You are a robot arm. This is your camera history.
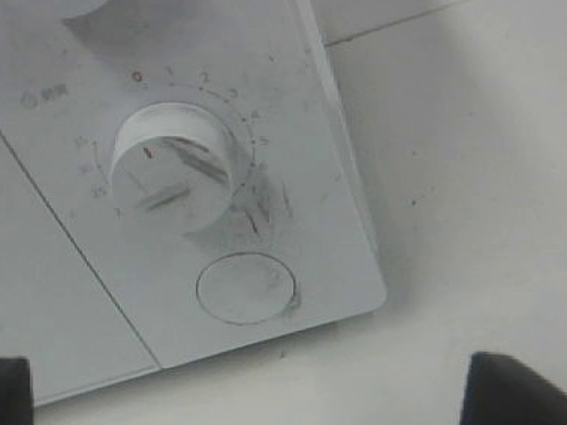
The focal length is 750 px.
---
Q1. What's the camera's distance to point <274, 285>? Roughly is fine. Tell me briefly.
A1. It's about 267 mm away.

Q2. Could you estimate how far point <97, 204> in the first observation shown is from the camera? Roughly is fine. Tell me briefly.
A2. I'd say 239 mm.

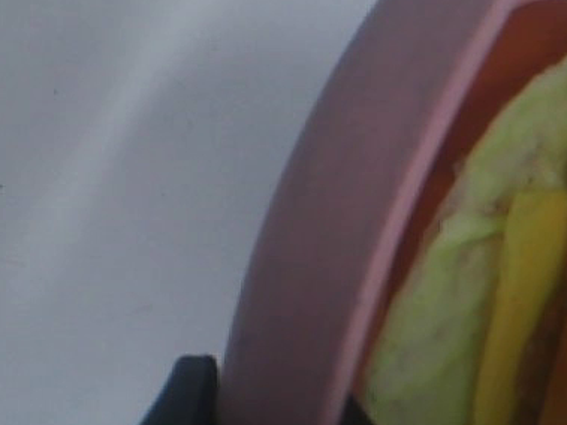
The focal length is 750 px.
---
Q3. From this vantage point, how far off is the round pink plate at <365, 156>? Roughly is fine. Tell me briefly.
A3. Approximately 83 mm.

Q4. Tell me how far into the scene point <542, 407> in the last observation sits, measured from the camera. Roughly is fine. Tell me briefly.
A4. I'd say 123 mm.

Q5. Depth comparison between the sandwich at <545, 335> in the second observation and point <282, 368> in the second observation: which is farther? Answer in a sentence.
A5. It would be the sandwich at <545, 335> in the second observation.

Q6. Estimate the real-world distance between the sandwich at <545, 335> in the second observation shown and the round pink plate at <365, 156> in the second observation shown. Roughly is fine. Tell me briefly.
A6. approx 56 mm

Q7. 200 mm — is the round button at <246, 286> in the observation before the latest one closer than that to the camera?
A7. no

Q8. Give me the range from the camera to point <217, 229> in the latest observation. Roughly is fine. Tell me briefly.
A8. 304 mm from the camera.

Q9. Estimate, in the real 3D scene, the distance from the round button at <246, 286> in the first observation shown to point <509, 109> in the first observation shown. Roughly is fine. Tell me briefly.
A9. Around 184 mm.

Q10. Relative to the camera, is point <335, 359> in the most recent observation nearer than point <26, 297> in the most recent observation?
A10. yes

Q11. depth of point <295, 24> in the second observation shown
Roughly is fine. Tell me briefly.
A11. About 323 mm.

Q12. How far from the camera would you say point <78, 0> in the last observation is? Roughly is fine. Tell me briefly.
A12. Around 254 mm.

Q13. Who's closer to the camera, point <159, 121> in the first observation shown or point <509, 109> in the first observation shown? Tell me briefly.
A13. Point <159, 121> in the first observation shown is closer.

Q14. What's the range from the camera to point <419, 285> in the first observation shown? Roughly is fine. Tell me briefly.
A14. Depth: 306 mm.

